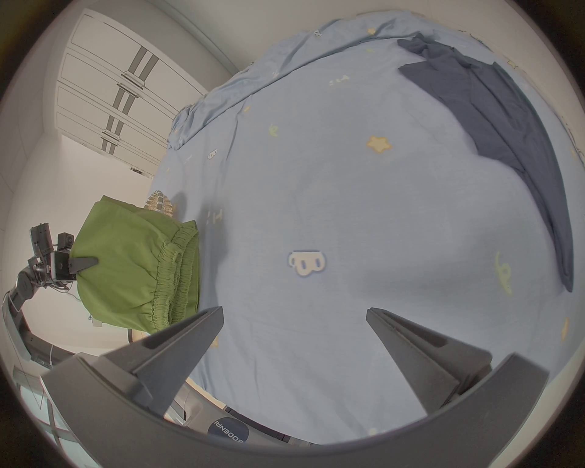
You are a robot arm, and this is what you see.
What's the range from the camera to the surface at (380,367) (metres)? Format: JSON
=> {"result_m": 0.124}
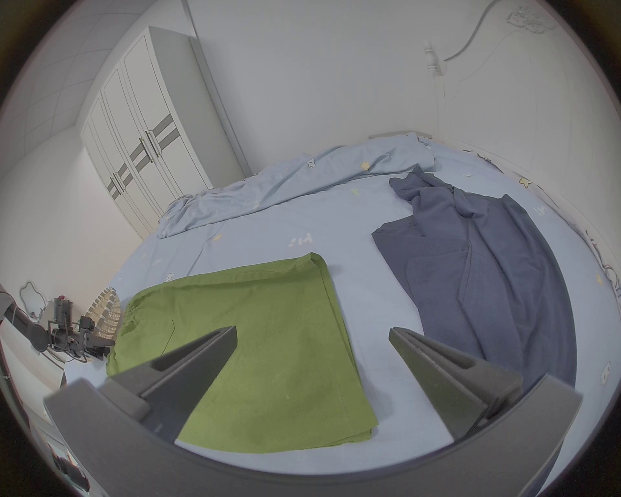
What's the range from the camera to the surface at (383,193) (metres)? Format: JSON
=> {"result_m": 0.402}
